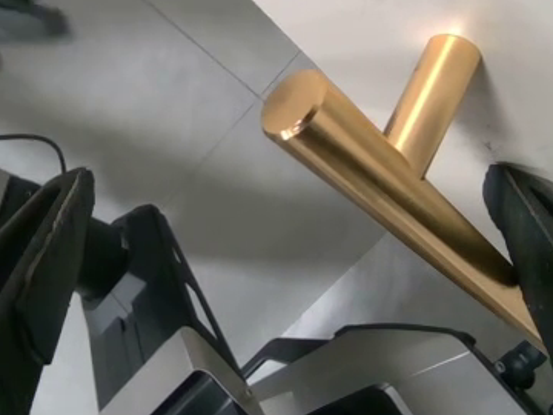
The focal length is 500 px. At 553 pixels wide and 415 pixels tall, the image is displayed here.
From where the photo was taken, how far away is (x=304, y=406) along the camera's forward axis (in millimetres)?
735

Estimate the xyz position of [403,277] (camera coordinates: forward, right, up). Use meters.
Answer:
(0.905, 0.222, -0.123)

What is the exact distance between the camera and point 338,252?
902 millimetres

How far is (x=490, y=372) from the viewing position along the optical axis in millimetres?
714

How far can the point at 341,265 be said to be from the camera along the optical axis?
0.924 m

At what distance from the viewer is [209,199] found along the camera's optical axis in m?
0.751

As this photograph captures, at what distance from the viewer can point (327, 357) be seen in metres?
0.795

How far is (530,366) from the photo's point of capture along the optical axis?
0.703m

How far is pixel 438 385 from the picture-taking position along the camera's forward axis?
722 mm

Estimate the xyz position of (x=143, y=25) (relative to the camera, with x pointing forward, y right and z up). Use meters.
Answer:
(0.605, -0.162, 0.222)

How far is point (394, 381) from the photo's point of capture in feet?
2.450

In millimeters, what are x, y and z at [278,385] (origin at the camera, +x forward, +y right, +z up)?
(768, 3, -268)
